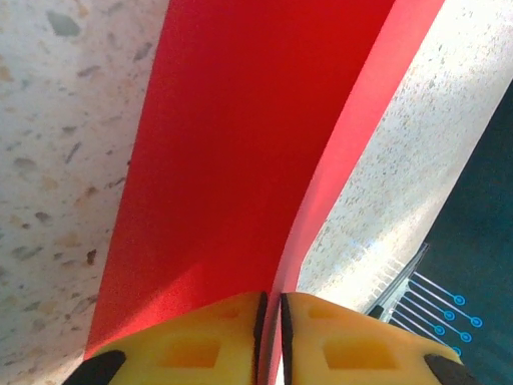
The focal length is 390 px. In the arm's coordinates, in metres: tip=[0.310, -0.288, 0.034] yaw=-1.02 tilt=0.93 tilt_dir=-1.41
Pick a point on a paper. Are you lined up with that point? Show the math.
Paper: pixel (248, 107)
Where the gripper would land, going straight down: (204, 255)
Gap right in the image ≈ 0.008 m
Gap up in the image ≈ 0.051 m
Image right, in the arm's axes = (cos(yaw), sin(yaw)) = (cos(-1.02), sin(-1.02)) = (0.523, -0.852)
Image up, in the arm's axes = (-sin(yaw), cos(yaw)) = (0.852, 0.523)
Move = gap right · image right + gap up · image up = 0.008 · (0.523, -0.852) + 0.051 · (0.852, 0.523) = (0.048, 0.020) m
Goal = tip + move = (0.310, -0.288) + (0.048, 0.020) = (0.358, -0.268) m
Distance to move = √(0.048² + 0.020²) = 0.052 m
Lined up (within 0.02 m)? 0.052 ≥ 0.02, so no
